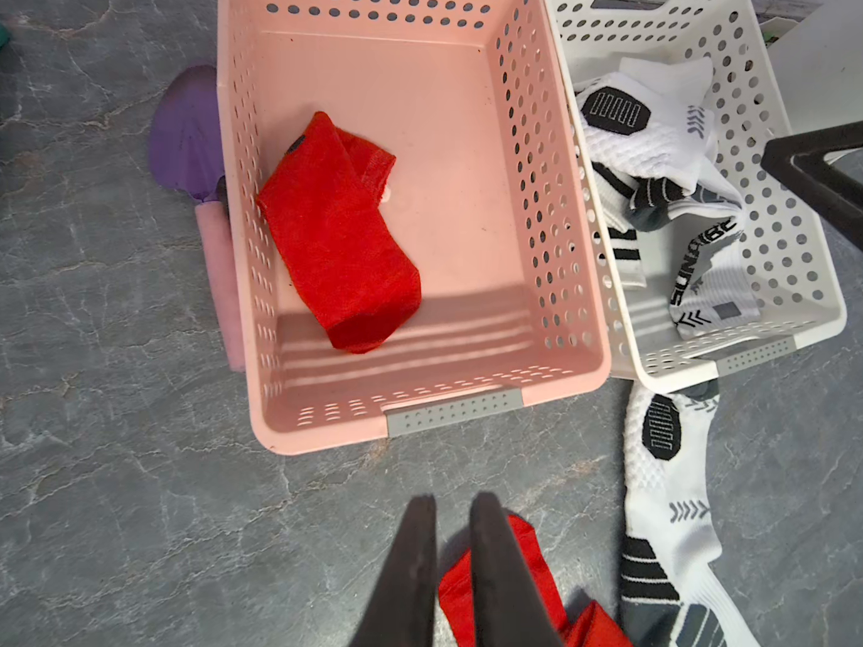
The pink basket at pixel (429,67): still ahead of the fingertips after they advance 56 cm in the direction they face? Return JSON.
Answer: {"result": false}
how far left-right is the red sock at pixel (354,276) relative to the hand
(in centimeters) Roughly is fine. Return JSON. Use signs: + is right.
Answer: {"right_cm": -6}
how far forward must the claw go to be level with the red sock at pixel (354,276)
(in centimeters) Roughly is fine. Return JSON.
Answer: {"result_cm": 20}
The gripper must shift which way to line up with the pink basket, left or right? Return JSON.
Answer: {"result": "left"}
